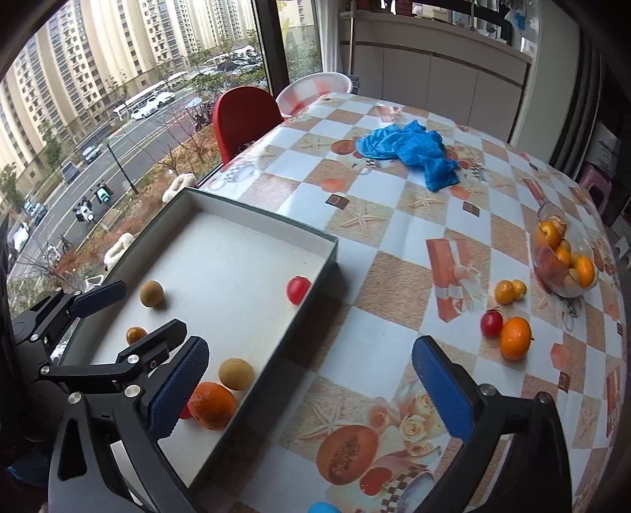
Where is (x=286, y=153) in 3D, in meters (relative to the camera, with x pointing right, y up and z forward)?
(-0.036, 0.178, 0.342)

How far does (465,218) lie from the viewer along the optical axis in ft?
0.81

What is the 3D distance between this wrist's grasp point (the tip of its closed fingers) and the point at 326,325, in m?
0.07

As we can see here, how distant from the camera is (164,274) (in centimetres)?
23.4

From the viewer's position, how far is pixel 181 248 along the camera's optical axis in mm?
252

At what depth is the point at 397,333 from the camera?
0.612 ft

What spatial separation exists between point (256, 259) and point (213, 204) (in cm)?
9.2

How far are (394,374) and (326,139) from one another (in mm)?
356

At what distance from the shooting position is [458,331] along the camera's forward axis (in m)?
0.18

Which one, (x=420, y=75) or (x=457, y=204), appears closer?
(x=457, y=204)

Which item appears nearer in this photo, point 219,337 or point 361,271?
point 219,337

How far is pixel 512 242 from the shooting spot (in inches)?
8.68

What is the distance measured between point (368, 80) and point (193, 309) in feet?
5.31

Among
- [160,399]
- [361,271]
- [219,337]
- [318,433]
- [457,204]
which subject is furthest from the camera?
[457,204]

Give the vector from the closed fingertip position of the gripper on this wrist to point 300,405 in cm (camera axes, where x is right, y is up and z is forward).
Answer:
(-0.8, -6.7, 3.4)

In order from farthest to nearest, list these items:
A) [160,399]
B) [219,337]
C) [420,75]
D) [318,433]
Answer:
[420,75]
[219,337]
[318,433]
[160,399]

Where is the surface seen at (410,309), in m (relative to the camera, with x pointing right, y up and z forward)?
(0.088, -0.035, 0.196)

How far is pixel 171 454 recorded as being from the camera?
0.14 meters

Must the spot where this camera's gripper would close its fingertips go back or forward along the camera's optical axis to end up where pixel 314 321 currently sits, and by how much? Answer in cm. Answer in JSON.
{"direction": "forward", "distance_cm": 7.1}

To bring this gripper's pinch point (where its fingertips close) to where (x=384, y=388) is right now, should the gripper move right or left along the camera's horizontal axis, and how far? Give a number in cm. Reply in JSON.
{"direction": "right", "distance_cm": 5.6}

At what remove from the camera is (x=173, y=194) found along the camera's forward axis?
2.518ft

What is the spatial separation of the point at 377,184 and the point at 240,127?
2.422 feet

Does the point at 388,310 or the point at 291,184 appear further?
the point at 291,184

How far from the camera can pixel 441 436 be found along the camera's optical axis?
0.13 meters

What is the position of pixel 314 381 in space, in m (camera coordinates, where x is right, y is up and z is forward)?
(0.004, -0.086, 0.173)

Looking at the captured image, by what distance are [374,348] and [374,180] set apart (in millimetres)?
212

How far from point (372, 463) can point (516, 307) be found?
0.20m
